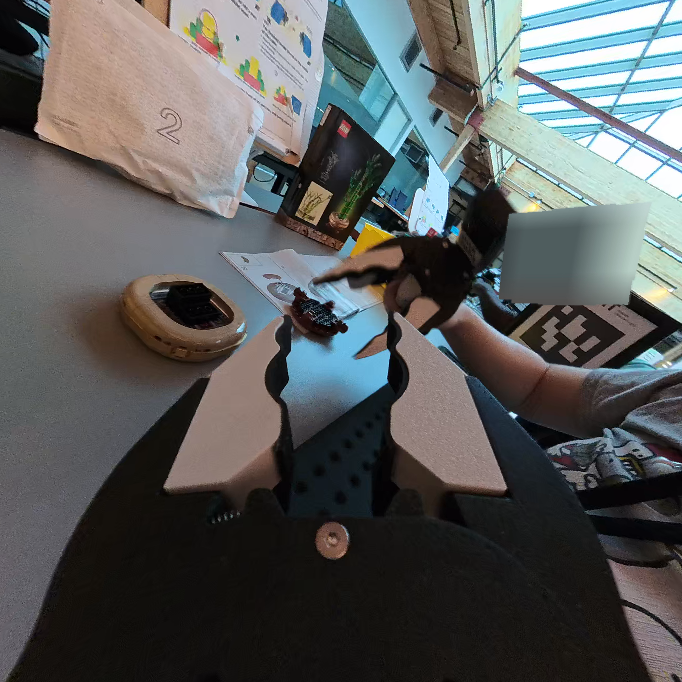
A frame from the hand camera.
Q1. Seen from the camera, which is farther off, the point at x=101, y=41 or the point at x=229, y=118?
A1. The point at x=229, y=118

Q2. Work out whether the point at x=114, y=203 or the point at x=675, y=611 is the more distant one.
A2. The point at x=114, y=203

Q3. Work out how far the point at x=550, y=354 is from the camera's viewpoint.
A3. 73.0 cm

Q4. What's the depth to the point at x=169, y=328?
A4. 22.1 cm

Q5. How far back from the lens is the point at x=5, y=542?
A5. 12.2 cm

Q6. Please estimate how far the point at x=101, y=41 lies from the point at x=114, y=203.
A6. 18.8 cm

Q7. How far would I have to move to get from the point at x=169, y=328 to the point at x=229, y=118 in a straight line?
A7. 41.6 cm

